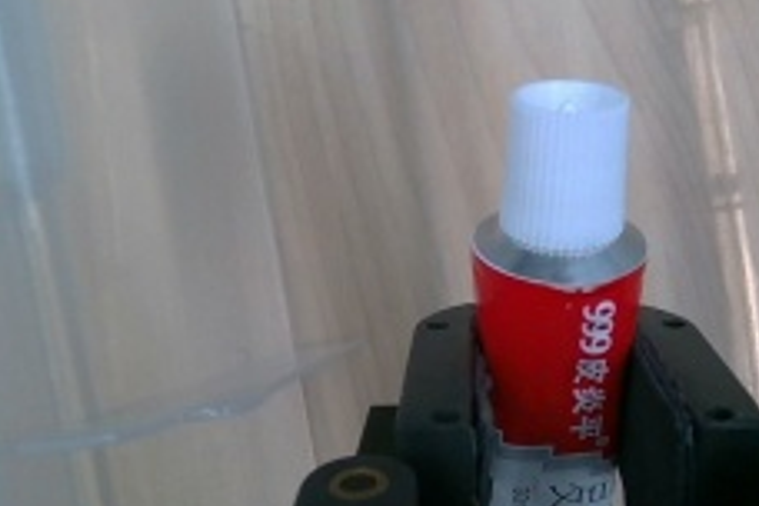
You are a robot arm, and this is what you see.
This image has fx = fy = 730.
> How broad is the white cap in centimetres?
1.4 centimeters
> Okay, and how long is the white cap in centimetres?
2.0 centimeters
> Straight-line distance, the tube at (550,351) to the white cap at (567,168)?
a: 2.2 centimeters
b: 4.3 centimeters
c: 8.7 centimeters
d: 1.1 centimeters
a
